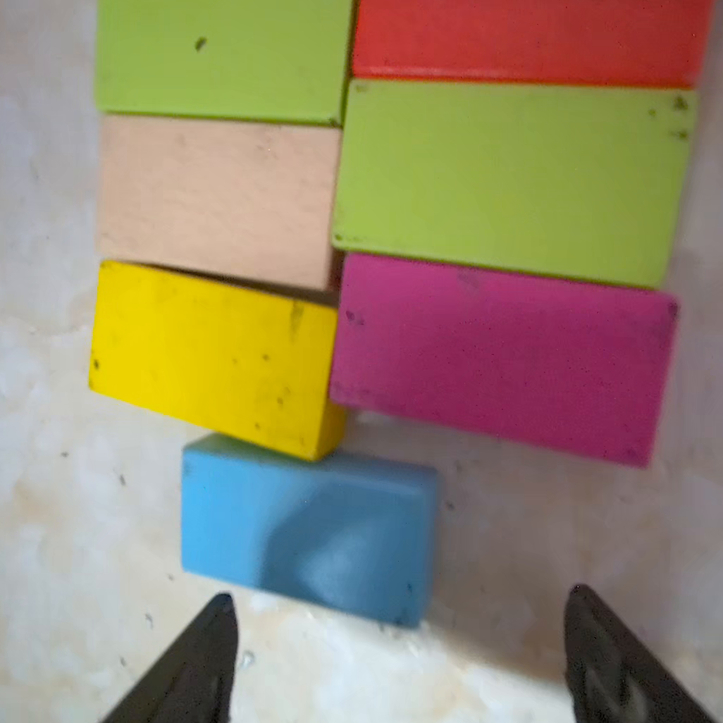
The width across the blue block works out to 2.9 centimeters.
